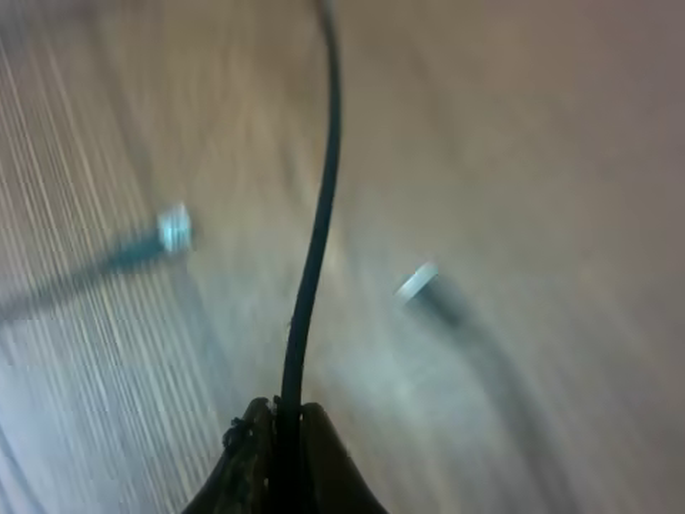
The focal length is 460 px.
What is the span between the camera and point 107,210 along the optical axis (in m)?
0.216

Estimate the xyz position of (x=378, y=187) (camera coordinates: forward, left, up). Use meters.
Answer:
(0.230, -0.017, 0.034)

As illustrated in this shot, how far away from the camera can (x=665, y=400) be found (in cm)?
22.3

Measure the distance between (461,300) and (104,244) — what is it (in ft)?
0.565

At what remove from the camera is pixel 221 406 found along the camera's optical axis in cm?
20.5

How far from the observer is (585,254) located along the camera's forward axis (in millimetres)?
232

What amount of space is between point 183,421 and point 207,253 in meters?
0.078

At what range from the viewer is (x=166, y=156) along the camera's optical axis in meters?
0.224

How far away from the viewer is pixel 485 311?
223mm

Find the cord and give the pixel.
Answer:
[316, 244]

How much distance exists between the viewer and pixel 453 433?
212mm

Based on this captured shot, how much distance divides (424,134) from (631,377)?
0.484ft

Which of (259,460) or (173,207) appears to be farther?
(173,207)

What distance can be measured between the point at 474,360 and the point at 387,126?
120 mm

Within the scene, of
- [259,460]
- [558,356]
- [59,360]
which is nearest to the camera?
[259,460]

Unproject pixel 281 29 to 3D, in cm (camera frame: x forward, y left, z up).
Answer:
(24.2, 3.2, 12.1)

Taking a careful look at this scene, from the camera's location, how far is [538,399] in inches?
8.58

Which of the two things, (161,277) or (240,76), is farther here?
(240,76)
